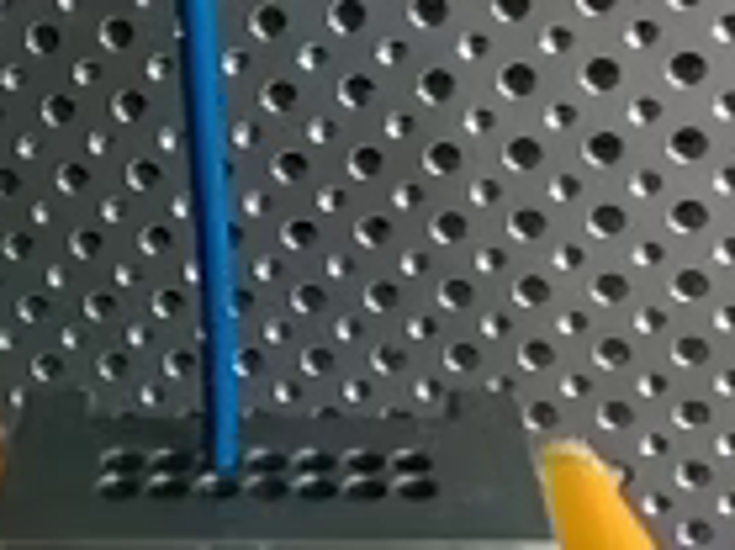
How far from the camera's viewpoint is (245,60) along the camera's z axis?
0.41 m

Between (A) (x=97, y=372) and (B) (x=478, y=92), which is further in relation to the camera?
(A) (x=97, y=372)

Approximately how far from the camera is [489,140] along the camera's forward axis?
407 mm

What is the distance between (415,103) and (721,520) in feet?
0.50

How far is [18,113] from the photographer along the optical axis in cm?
41.7

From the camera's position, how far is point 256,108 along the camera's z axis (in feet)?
1.34

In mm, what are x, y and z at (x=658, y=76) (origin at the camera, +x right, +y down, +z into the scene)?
(70, -48, 394)

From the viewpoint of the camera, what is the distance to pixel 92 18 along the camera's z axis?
1.318 feet

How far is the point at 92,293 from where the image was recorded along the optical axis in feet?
1.45

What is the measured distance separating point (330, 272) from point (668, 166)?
9.3cm

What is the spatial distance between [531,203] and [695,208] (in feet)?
0.14

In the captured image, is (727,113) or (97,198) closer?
(727,113)

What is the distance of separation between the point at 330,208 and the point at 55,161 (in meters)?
0.07

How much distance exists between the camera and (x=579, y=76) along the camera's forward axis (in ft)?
1.30

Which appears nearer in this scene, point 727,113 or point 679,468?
point 727,113

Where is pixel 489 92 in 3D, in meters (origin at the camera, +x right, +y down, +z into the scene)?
(0.030, -0.046, 0.401)

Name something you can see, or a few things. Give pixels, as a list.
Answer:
- connector [267, 505]

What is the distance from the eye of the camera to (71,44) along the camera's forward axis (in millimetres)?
406
